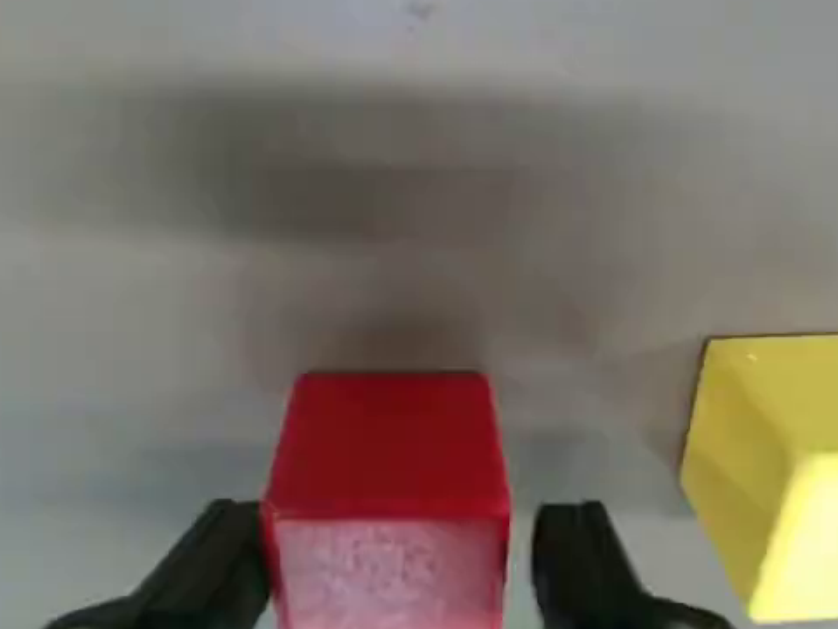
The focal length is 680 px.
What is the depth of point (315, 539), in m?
0.12
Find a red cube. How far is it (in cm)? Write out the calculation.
Pixel: (386, 508)
Endpoints: (263, 518), (508, 518)
Span in the image = 508 - 263 = 245 px
Actual span: about 4.5 cm
Distance = focal length * actual span / span in the image = 680 * 4.5 / 245 = 12.5 cm
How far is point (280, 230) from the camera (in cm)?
15.1
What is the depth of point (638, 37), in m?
0.14
